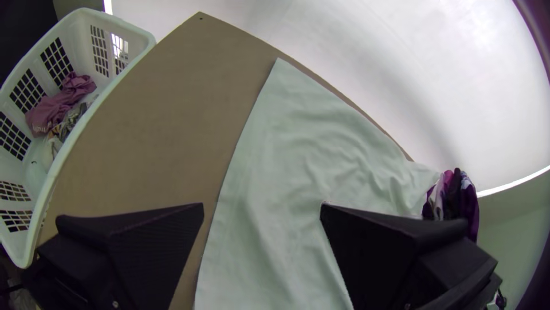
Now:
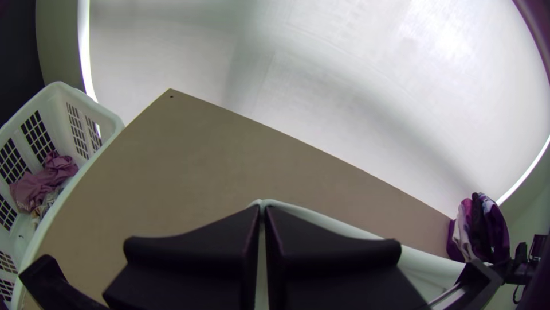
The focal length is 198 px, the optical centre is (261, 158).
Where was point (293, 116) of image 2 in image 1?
[307, 50]
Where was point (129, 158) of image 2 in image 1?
[163, 67]
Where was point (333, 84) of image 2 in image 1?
[348, 31]
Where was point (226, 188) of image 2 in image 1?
[245, 97]
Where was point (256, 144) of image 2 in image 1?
[273, 67]
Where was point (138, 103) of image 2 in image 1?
[162, 23]
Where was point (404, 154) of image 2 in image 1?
[400, 108]
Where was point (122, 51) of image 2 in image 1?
out of view
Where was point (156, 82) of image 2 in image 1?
[183, 6]
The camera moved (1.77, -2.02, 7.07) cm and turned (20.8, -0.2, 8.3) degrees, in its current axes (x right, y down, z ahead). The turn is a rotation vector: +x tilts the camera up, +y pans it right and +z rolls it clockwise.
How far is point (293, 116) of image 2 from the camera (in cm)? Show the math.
In image 1: (307, 50)
Lens distortion: too large to triangulate
Depth by eye ≈ 44.4 cm
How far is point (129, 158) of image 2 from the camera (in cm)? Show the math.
In image 1: (163, 67)
Lens distortion: too large to triangulate
Depth by eye ≈ 25.8 cm
